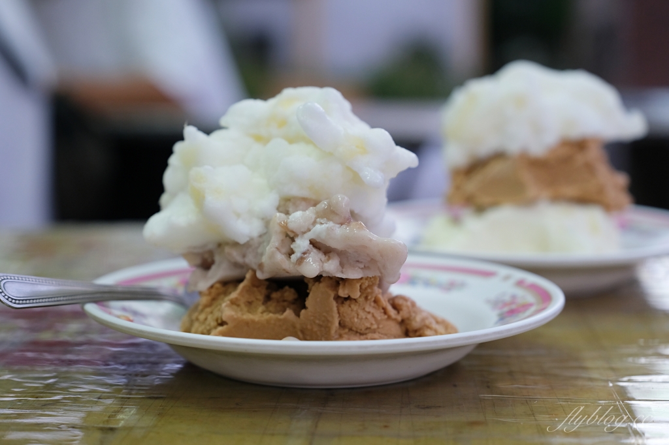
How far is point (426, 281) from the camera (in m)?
0.415
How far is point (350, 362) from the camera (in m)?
0.415
